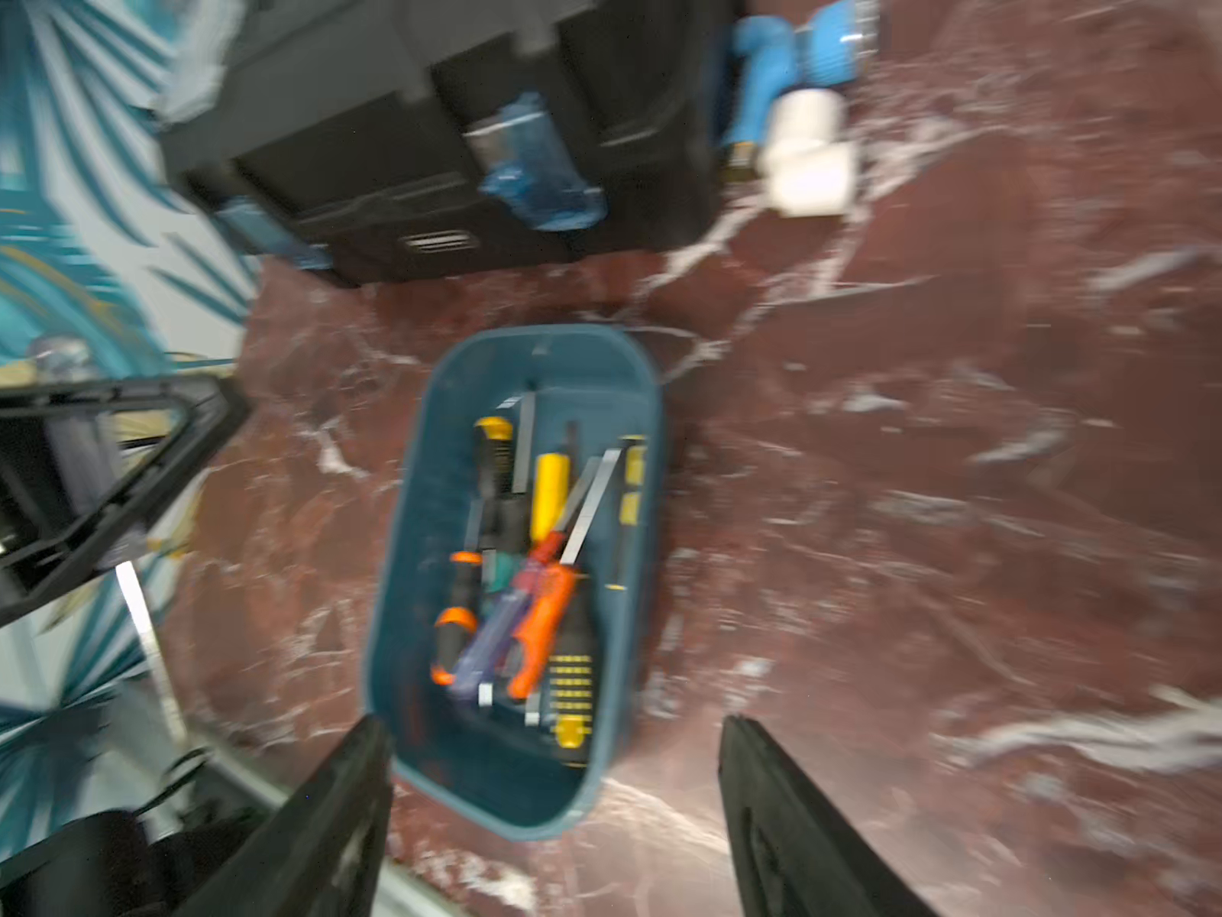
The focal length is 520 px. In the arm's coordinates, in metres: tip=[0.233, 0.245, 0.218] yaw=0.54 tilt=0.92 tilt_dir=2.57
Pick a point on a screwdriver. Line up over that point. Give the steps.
Screwdriver: at (457, 622)
Spot straight below the gripper: (755, 679)
Error right in the picture ≈ -0.178 m
Error up in the picture ≈ 0.028 m
Picture right, in the arm's axes = (cos(yaw), sin(yaw)) = (cos(0.54), sin(0.54)) = (0.858, 0.514)
Picture up, in the arm's axes = (-sin(yaw), cos(yaw)) = (-0.514, 0.858)
Move = error right · picture right + error up · picture up = -0.178 · (0.858, 0.514) + 0.028 · (-0.514, 0.858) = (-0.167, -0.067) m
Goal = tip + move = (0.233, 0.245) + (-0.167, -0.067) = (0.066, 0.178) m
Length of the move = √((-0.167)² + (-0.067)²) = 0.180 m
Lined up before the move (within 0.02 m)? 0.180 ≥ 0.02, so no
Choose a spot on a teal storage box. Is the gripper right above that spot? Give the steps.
Teal storage box: at (473, 759)
Spot straight below the gripper: (755, 679)
Error right in the picture ≈ -0.157 m
Error up in the picture ≈ -0.044 m
Picture right, in the arm's axes = (cos(yaw), sin(yaw)) = (cos(0.54), sin(0.54)) = (0.858, 0.514)
Picture up, in the arm's axes = (-sin(yaw), cos(yaw)) = (-0.514, 0.858)
Move = error right · picture right + error up · picture up = -0.157 · (0.858, 0.514) + (-0.044) · (-0.514, 0.858) = (-0.112, -0.118) m
Goal = tip + move = (0.233, 0.245) + (-0.112, -0.118) = (0.121, 0.127) m
Length of the move = √((-0.112)² + (-0.118)²) = 0.163 m
Lined up (within 0.02 m)? 0.163 ≥ 0.02, so no
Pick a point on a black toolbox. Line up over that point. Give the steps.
Black toolbox: at (360, 87)
Spot straight below the gripper: (755, 679)
Error right in the picture ≈ -0.130 m
Error up in the picture ≈ 0.268 m
Picture right, in the arm's axes = (cos(yaw), sin(yaw)) = (cos(0.54), sin(0.54)) = (0.858, 0.514)
Picture up, in the arm's axes = (-sin(yaw), cos(yaw)) = (-0.514, 0.858)
Move = error right · picture right + error up · picture up = -0.130 · (0.858, 0.514) + 0.268 · (-0.514, 0.858) = (-0.249, 0.163) m
Goal = tip + move = (0.233, 0.245) + (-0.249, 0.163) = (-0.016, 0.408) m
Length of the move = √((-0.249)² + 0.163²) = 0.298 m
Lined up before the move (within 0.02 m)? 0.298 ≥ 0.02, so no
